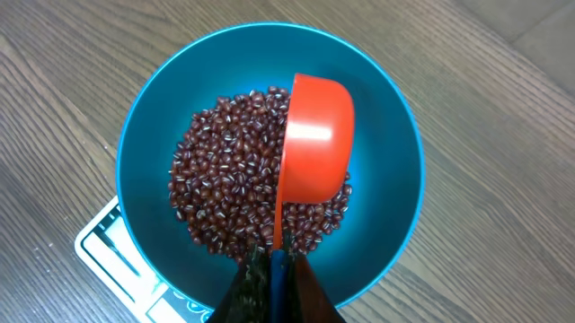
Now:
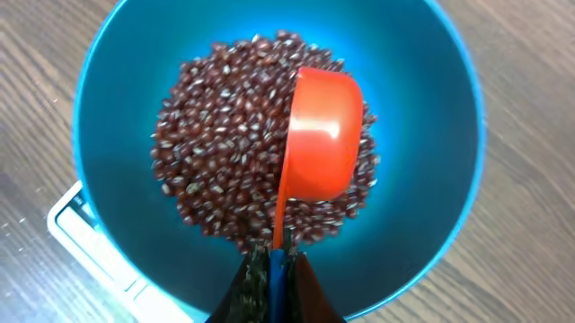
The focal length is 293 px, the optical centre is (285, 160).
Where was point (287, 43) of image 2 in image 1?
[277, 96]
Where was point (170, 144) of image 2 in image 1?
[183, 178]
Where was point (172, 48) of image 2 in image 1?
[187, 103]
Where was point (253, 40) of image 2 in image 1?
[250, 94]
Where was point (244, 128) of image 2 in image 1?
[243, 166]
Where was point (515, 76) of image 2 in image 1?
[471, 117]
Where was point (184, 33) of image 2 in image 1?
[196, 92]
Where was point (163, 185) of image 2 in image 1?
[178, 211]
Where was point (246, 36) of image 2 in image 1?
[244, 91]
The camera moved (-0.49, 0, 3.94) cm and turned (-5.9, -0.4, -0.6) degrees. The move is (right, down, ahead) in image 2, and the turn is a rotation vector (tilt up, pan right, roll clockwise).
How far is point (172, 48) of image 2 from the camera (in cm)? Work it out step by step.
Same point in image 1: (187, 103)
Lens distortion: small
With the camera's turn undone = (187, 103) rotated by (5.9, 0.4, 0.6) degrees = (188, 70)
Parallax in y = 70 - 48 = 22 px
Pixels from centre = 70 - 160 = -90 px
Depth = (focal length · move down - pixels from centre · move ahead) / parallax = (293 · 0 - (-90) · 3.94) / 22 = (0 - (-354.6)) / 22 = 354.6 / 22 = 16.1 cm
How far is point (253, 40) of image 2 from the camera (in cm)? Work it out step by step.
Same point in image 1: (250, 94)
Lens distortion: small
With the camera's turn undone = (250, 94) rotated by (5.9, 0.4, 0.6) degrees = (252, 61)
Parallax in y = 61 - 40 = 21 px
Pixels from centre = 61 - 160 = -99 px
Depth = (focal length · move down - pixels from centre · move ahead) / parallax = (293 · 0 - (-99) · 3.94) / 21 = (0 - (-390.06)) / 21 = 390.06 / 21 = 18.6 cm
